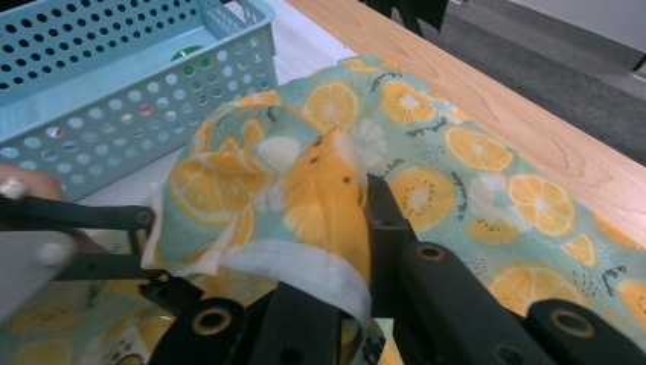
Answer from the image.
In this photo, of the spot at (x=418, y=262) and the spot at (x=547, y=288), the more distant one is the spot at (x=547, y=288).
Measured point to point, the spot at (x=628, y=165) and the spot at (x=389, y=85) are 21.6 cm apart.
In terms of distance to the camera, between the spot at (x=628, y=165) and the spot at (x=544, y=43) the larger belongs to the spot at (x=544, y=43).
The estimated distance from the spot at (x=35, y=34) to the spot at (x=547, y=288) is 51.3 cm.
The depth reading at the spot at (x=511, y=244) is 21.3 cm.
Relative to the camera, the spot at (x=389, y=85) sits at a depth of 26.9 cm.
